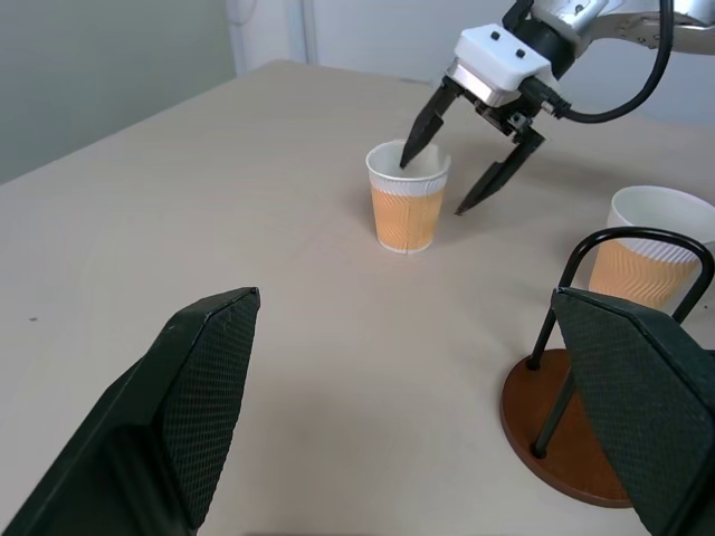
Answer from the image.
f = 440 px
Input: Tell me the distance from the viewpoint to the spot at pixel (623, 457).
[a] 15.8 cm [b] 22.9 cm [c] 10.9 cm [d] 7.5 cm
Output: [d]
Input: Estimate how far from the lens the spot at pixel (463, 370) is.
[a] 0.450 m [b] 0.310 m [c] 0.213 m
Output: [b]
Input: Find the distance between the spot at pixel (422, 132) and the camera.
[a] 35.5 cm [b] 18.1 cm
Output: [a]
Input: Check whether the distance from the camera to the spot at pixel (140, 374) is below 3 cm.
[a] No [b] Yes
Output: [a]
